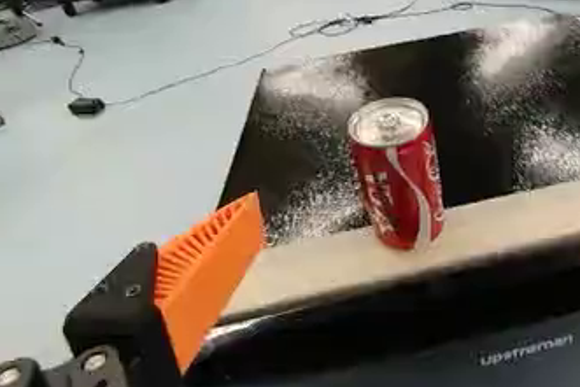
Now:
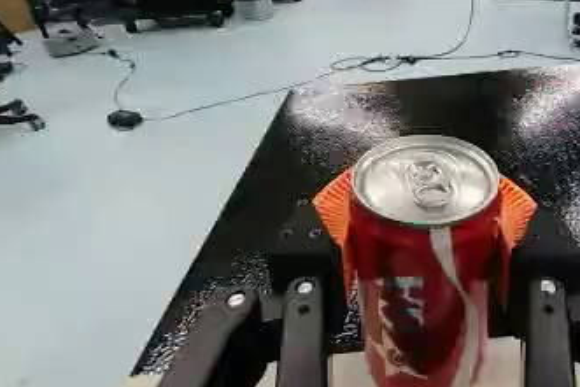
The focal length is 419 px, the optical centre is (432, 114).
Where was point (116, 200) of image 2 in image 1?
[97, 184]
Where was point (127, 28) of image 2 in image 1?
[66, 12]
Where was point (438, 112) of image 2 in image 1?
[387, 76]
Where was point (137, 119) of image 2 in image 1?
[99, 106]
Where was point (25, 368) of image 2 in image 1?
[47, 340]
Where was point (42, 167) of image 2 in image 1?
[13, 162]
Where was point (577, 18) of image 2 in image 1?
out of view
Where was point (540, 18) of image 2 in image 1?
out of view
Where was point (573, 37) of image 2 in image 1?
out of view
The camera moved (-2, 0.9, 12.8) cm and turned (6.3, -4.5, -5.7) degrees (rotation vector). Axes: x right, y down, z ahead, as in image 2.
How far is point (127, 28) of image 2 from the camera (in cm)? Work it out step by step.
Same point in image 1: (66, 12)
Lens distortion: small
With the camera's turn undone = (66, 12) rotated by (-6.3, 4.5, 5.7) degrees = (136, 33)
Parallax in x = 136 - 127 = 9 px, too small to triangulate
Estimated depth ≈ 405.3 cm
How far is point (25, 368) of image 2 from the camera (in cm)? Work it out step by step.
Same point in image 1: (47, 340)
Lens distortion: too large to triangulate
Estimated depth ≈ 101.0 cm
